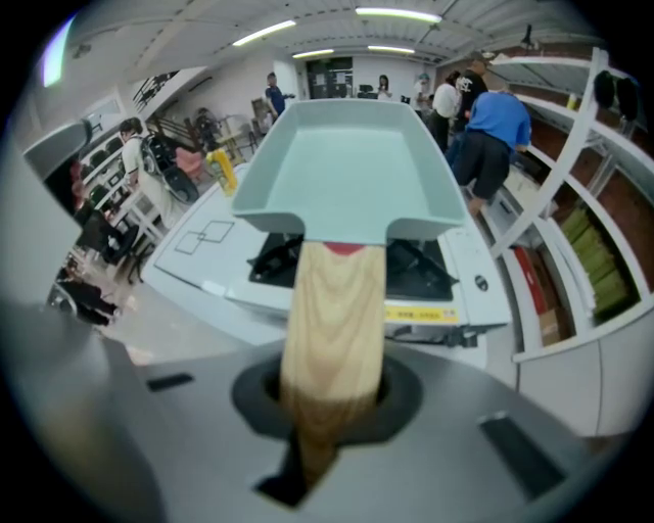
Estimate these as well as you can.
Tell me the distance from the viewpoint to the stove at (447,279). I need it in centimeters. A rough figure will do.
The depth is 12 cm.

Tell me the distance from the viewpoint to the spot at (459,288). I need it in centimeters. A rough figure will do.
The depth is 13 cm.

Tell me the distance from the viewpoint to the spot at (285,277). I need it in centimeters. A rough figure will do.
The depth is 15 cm.

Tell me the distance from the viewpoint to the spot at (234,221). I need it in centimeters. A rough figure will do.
The depth is 34 cm.

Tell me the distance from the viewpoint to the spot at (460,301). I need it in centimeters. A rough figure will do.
The depth is 12 cm.

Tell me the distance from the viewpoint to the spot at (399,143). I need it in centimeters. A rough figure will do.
The depth is 14 cm.

